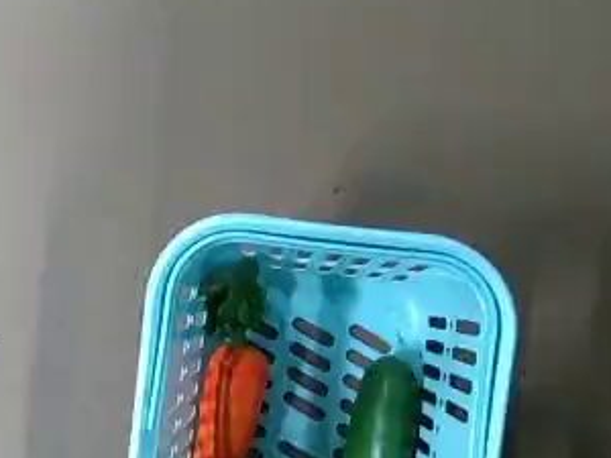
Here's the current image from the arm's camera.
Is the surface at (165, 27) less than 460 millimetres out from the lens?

No

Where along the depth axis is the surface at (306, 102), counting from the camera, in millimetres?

588 millimetres

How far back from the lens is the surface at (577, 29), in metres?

0.600 metres

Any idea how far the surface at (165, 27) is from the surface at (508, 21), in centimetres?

24.5 centimetres

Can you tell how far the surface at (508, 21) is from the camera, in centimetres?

59.9 centimetres

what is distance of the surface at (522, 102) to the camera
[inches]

23.4 inches

